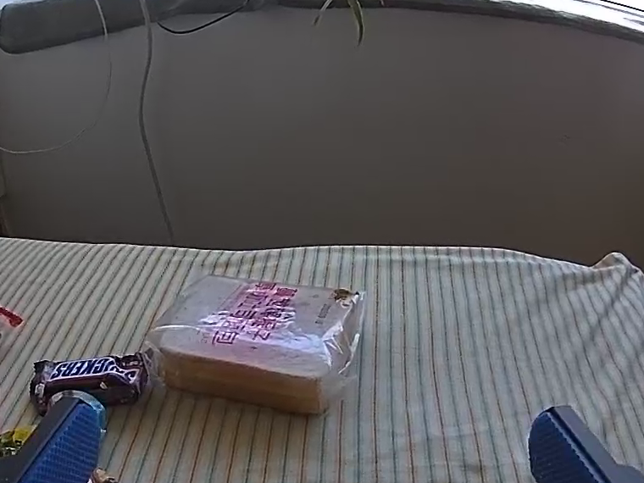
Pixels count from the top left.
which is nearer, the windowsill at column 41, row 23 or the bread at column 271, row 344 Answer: The bread is closer to the camera.
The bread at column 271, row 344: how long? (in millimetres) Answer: 113 mm or so.
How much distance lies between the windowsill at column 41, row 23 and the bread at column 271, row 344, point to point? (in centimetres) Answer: Around 65.1 cm, point to point.
